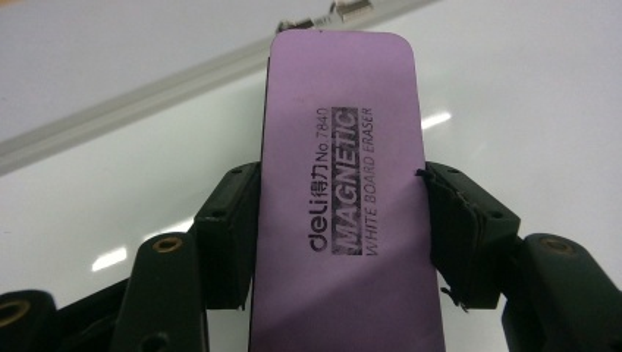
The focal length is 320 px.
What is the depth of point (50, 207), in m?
0.142
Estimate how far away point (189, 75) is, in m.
0.165
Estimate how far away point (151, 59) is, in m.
0.179
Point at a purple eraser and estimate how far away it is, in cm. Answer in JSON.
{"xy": [346, 292], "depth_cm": 7.8}
